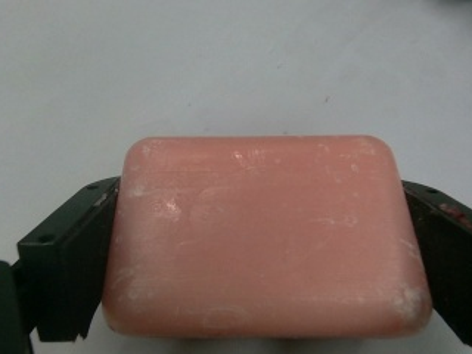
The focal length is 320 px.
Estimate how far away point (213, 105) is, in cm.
13.9
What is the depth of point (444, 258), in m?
0.07
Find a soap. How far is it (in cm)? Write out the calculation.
Position in the image: (264, 248)
Opposite edges: (112, 236), (413, 236)
Span in pixels = 413 − 112 = 301 px
Physical span ≈ 7.0 cm
Distance = focal length × physical span / span in pixels = 320 × 7.0 / 301 = 7.4 cm
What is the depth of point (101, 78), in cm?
14.9
